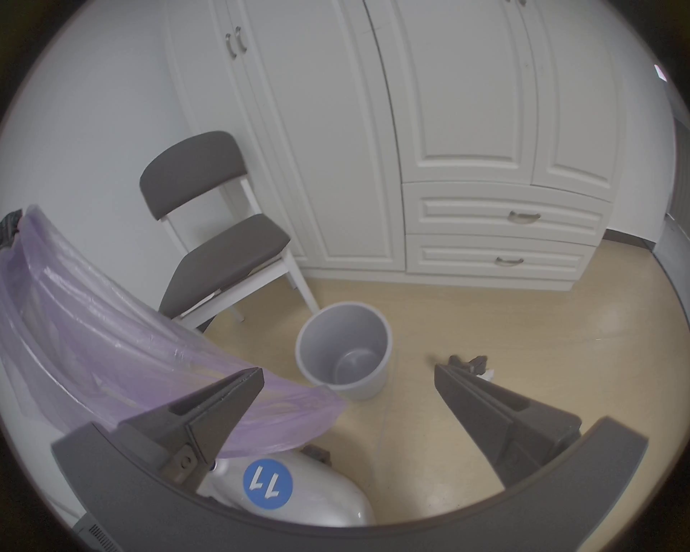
Input: What depth does the camera see point (x=294, y=235) at? Measure in mm.
Output: 801
Input: camera to point (x=447, y=197) distance pls
Measure in mm.
Output: 494
Input: Give me the direct distance from point (x=433, y=401) to point (x=348, y=315). Measure in mm.
Output: 360
